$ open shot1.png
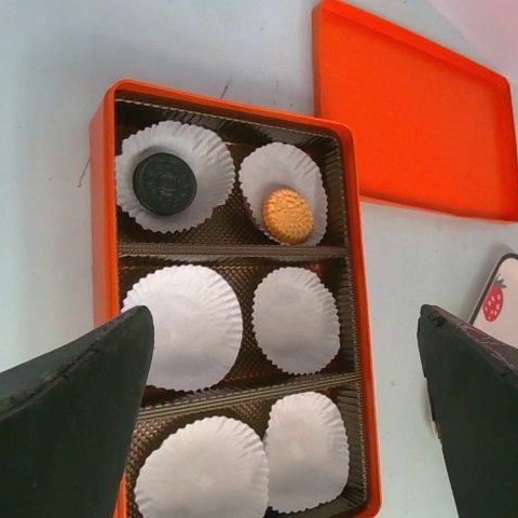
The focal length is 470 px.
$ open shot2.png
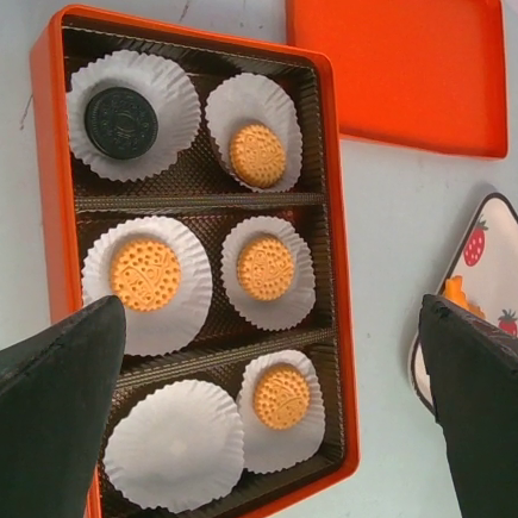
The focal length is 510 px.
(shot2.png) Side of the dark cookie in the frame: left.
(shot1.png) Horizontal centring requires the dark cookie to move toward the right.
